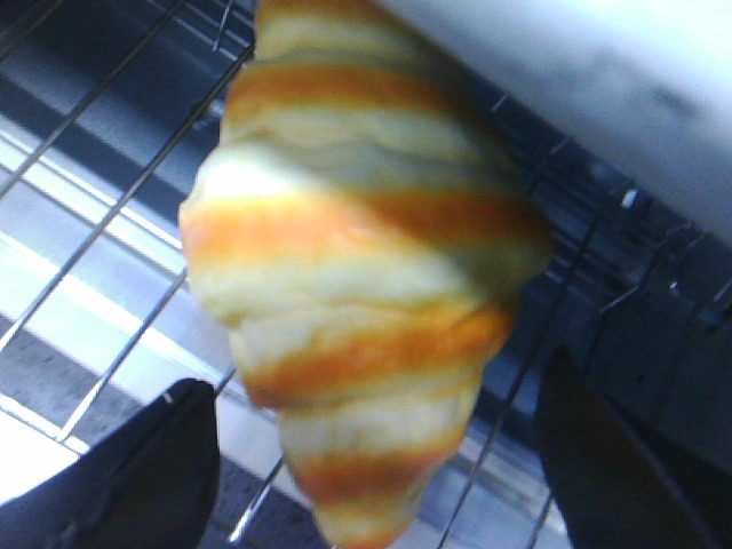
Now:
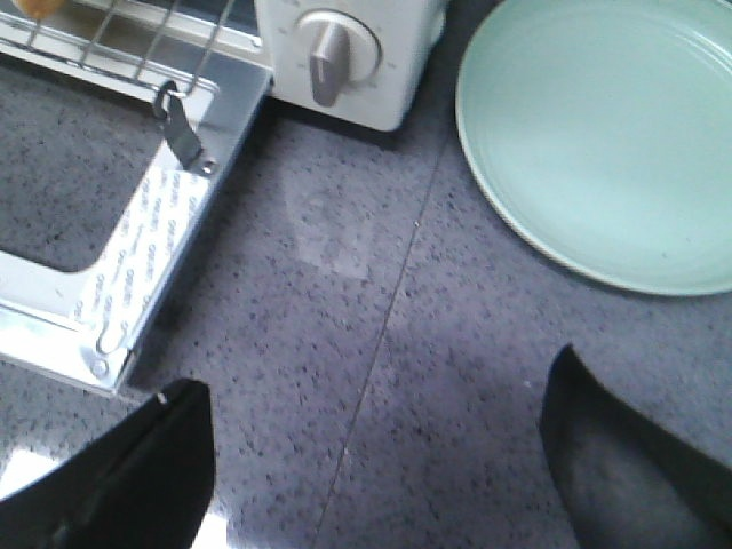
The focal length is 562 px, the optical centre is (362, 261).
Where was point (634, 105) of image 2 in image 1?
out of view
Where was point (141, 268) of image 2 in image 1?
out of view
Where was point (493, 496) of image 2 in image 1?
out of view
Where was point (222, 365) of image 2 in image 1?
out of view
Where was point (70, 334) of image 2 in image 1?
out of view
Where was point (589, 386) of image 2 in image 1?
on the gripper
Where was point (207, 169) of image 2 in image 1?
out of view
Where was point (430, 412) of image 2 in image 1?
out of view
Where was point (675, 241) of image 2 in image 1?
out of view
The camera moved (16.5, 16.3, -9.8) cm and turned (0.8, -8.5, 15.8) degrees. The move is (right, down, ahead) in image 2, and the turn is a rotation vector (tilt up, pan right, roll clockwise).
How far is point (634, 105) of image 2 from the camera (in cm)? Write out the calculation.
In image 1: out of view, so can't triangulate
Estimated depth ≈ 32.0 cm
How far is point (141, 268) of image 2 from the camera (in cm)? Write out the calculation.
In image 1: out of view, so can't triangulate
Estimated depth ≈ 23.3 cm
